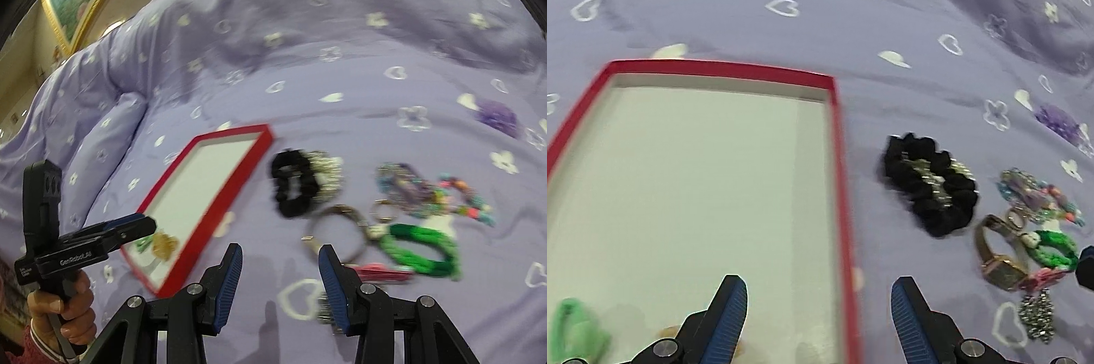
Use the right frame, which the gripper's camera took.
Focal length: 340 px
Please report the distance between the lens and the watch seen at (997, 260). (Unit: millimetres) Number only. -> 221
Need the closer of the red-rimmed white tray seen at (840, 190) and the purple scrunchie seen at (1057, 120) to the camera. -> red-rimmed white tray
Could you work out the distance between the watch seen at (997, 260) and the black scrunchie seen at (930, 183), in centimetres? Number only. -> 7.8
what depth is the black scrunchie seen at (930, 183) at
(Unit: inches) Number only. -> 9.6
